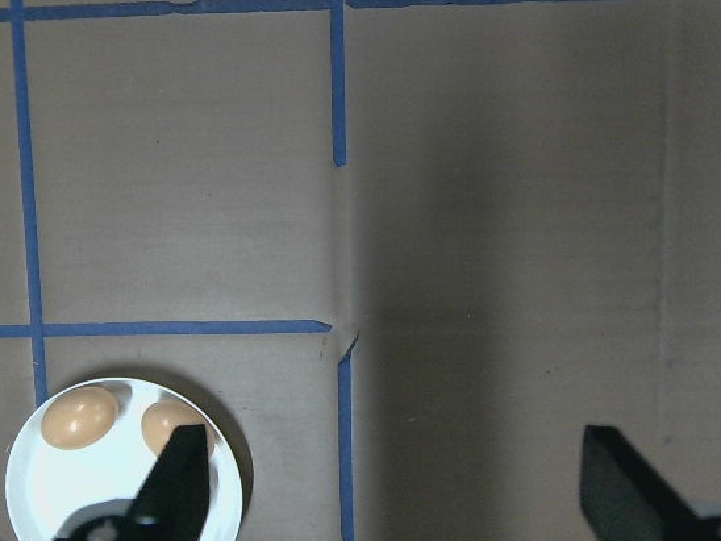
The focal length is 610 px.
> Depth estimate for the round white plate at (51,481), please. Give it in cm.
Looks like 47.4cm.
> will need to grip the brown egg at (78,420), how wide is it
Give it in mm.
That'd be about 57mm.
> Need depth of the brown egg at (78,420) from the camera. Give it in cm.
Somewhere near 43.7cm.
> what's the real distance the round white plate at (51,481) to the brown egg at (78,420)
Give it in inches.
roughly 3.1in
